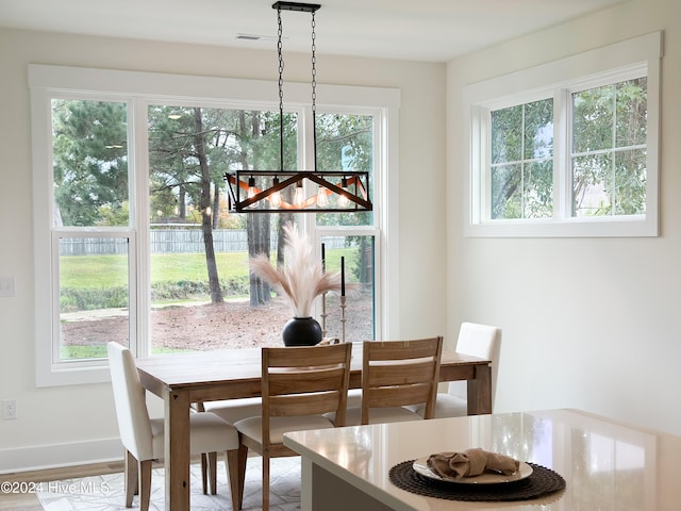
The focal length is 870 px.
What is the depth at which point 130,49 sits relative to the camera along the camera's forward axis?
209 inches

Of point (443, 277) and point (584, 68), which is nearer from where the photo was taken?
point (584, 68)

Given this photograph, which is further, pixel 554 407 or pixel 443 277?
pixel 443 277

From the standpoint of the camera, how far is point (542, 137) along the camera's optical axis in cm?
531

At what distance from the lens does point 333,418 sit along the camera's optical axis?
4.37 meters

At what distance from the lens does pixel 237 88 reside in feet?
18.2

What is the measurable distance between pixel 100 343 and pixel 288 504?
5.57ft

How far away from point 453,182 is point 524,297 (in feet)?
3.63

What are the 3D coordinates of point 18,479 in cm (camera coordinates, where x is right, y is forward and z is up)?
(-182, 490, -127)

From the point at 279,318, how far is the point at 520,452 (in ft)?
12.6

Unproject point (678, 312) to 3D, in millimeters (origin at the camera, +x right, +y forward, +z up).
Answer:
(1650, 4230, -278)

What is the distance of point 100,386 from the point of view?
5.29 m

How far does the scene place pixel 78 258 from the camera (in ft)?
17.3

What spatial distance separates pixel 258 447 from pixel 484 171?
107 inches

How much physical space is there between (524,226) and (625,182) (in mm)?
809

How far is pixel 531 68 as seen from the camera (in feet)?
17.3

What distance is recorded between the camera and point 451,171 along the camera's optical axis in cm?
613

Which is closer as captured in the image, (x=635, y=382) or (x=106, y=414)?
(x=635, y=382)

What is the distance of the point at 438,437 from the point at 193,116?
12.4 ft

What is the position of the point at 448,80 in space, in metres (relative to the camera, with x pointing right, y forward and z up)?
(0.77, 6.14, 1.24)

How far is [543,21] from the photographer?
16.3 feet
